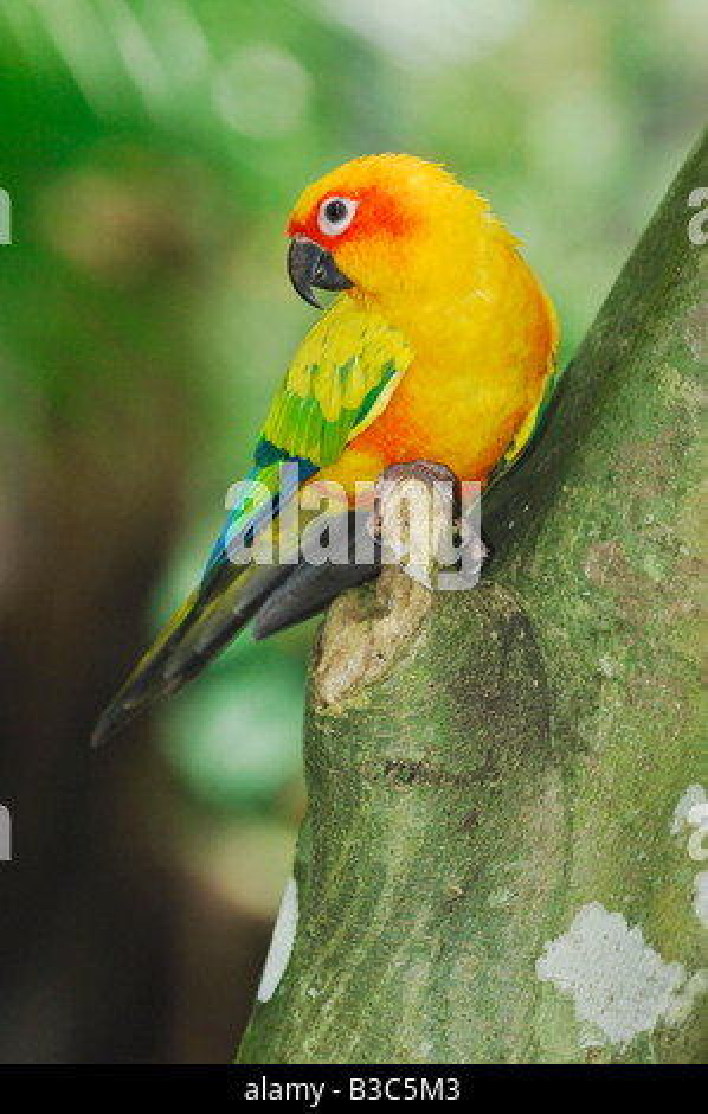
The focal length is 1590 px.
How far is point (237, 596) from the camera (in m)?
0.663
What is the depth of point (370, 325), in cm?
61.3
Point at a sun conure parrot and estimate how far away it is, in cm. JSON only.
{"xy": [372, 382], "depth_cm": 60.4}
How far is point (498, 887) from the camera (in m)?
0.518
